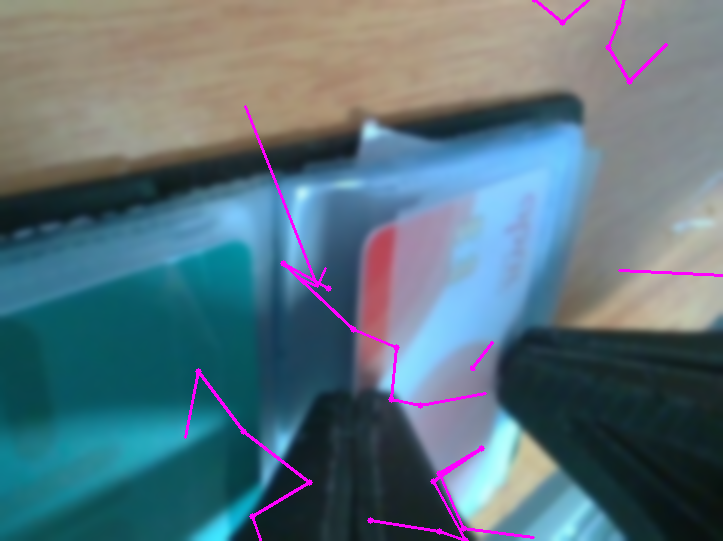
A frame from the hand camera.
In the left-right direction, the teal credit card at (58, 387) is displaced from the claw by 32 millimetres to the left.
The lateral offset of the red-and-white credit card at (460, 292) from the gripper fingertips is 18 millimetres to the right.
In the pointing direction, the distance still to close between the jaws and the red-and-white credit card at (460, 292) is 22 millimetres.
